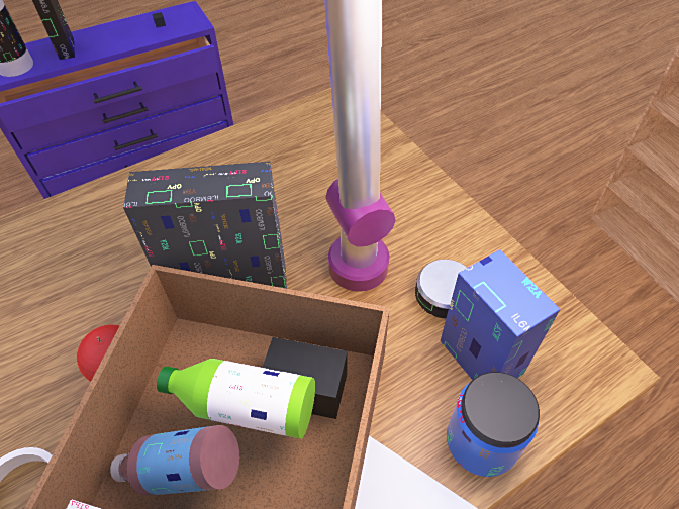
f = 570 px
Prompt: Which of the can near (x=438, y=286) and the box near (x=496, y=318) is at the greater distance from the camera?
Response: the can

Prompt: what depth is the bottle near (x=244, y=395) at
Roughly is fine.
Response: 609 mm

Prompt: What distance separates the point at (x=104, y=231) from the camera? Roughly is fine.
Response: 903 mm

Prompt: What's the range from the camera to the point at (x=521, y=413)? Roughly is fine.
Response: 603 mm

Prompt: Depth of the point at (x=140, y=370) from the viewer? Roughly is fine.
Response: 717 mm

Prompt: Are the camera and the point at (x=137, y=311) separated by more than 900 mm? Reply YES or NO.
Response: NO

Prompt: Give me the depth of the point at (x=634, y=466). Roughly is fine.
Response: 1325 mm

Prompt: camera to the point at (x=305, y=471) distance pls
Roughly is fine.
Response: 672 mm

